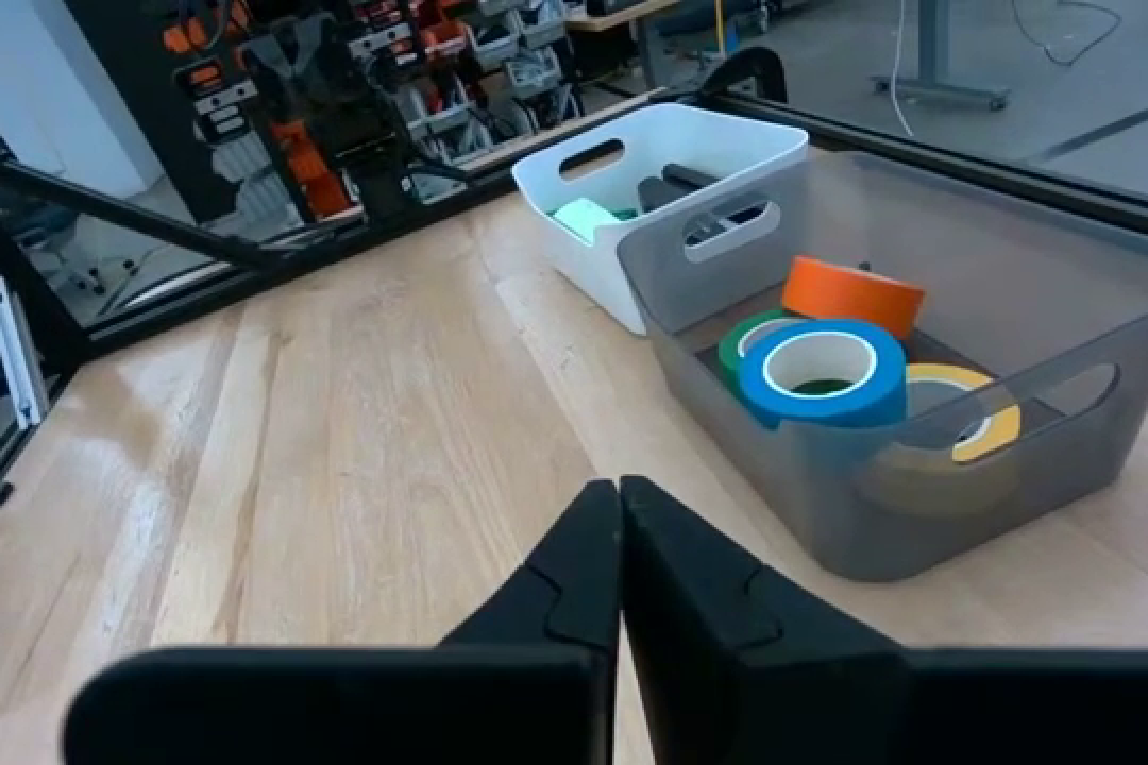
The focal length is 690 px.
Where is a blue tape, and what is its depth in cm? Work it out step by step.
Pixel: (834, 349)
Edge pixels: (738, 372), (904, 372)
Size in pixels = 904 - 738 = 166 px
Real size ≈ 6.0 cm
Depth = focal length * real size / size in pixels = 690 * 6.0 / 166 = 24.9 cm
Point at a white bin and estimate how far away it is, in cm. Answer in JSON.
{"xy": [736, 147], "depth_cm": 46.5}
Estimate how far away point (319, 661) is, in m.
0.03
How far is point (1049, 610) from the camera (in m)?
0.22
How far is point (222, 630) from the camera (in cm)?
32.6
